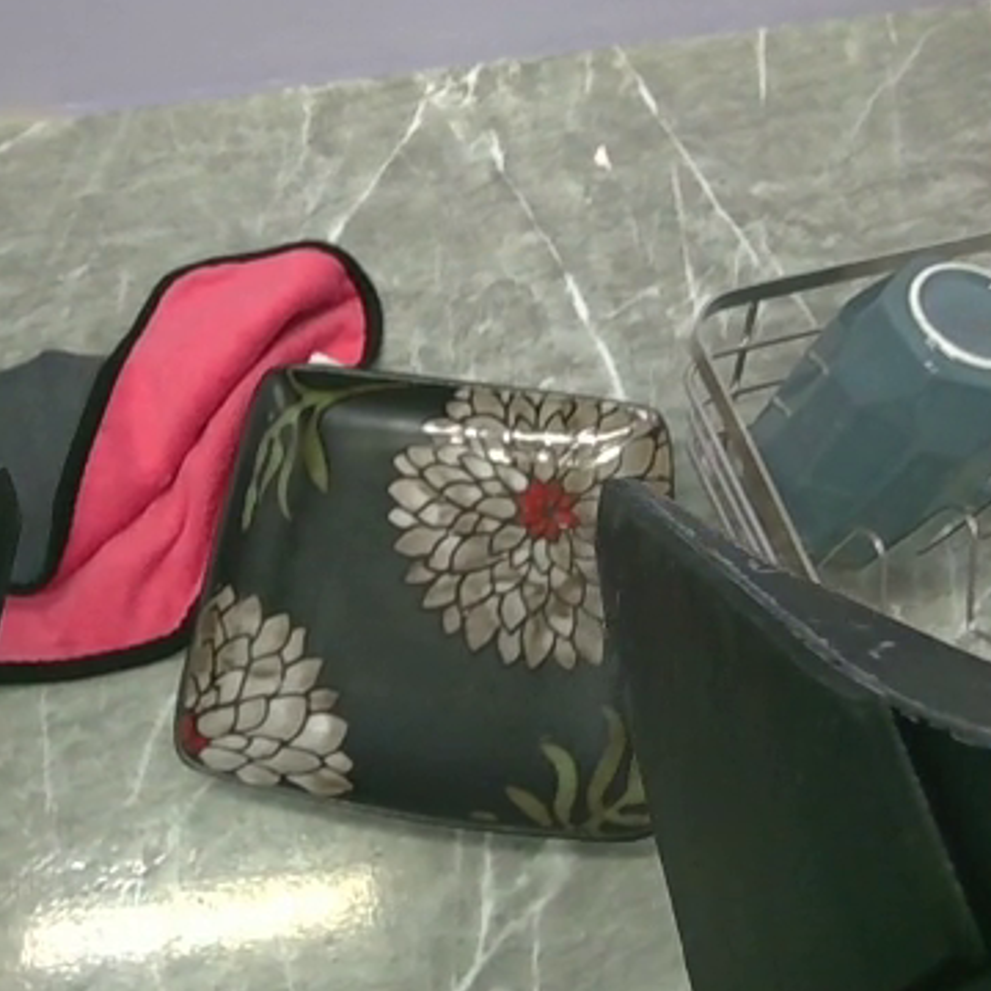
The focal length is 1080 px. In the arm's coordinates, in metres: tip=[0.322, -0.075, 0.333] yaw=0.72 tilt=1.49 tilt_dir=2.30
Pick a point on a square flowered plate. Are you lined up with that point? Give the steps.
Square flowered plate: pixel (400, 653)
Where the gripper would land, going straight down: (356, 892)
Error right in the image: about 0.017 m
Error up in the image: about 0.091 m
Image right, in the arm's axes = (cos(yaw), sin(yaw)) = (cos(0.72), sin(0.72)) = (0.752, 0.659)
Image up, in the arm's axes = (-sin(yaw), cos(yaw)) = (-0.659, 0.752)
Move = error right * image right + error up * image up = 0.017 * (0.752, 0.659) + 0.091 * (-0.659, 0.752) = (-0.047, 0.080) m
Goal = tip + move = (0.322, -0.075) + (-0.047, 0.080) = (0.275, 0.005) m
Length of the move = sqrt((-0.047)^2 + 0.080^2) = 0.093 m
Lined up (within 0.02 m)? 0.093 >= 0.02, so no
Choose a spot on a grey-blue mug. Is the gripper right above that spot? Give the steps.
Grey-blue mug: pixel (890, 430)
Where the gripper would land, going straight down: (356, 892)
Error right in the image: about 0.190 m
Error up in the image: about 0.131 m
Image right, in the arm's axes = (cos(yaw), sin(yaw)) = (cos(0.72), sin(0.72)) = (0.752, 0.659)
Image up, in the arm's axes = (-sin(yaw), cos(yaw)) = (-0.659, 0.752)
Move = error right * image right + error up * image up = 0.190 * (0.752, 0.659) + 0.131 * (-0.659, 0.752) = (0.057, 0.224) m
Goal = tip + move = (0.322, -0.075) + (0.057, 0.224) = (0.379, 0.149) m
Length of the move = sqrt(0.057^2 + 0.224^2) = 0.231 m
Lined up (within 0.02 m)? 0.231 >= 0.02, so no
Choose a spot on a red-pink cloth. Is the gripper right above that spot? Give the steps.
Red-pink cloth: pixel (229, 320)
Where the gripper would land, going straight down: (356, 892)
Error right in the image: about -0.064 m
Error up in the image: about 0.249 m
Image right, in the arm's axes = (cos(yaw), sin(yaw)) = (cos(0.72), sin(0.72)) = (0.752, 0.659)
Image up, in the arm's axes = (-sin(yaw), cos(yaw)) = (-0.659, 0.752)
Move = error right * image right + error up * image up = -0.064 * (0.752, 0.659) + 0.249 * (-0.659, 0.752) = (-0.212, 0.145) m
Goal = tip + move = (0.322, -0.075) + (-0.212, 0.145) = (0.110, 0.070) m
Length of the move = sqrt((-0.212)^2 + 0.145^2) = 0.257 m
Lined up (within 0.02 m)? 0.257 >= 0.02, so no
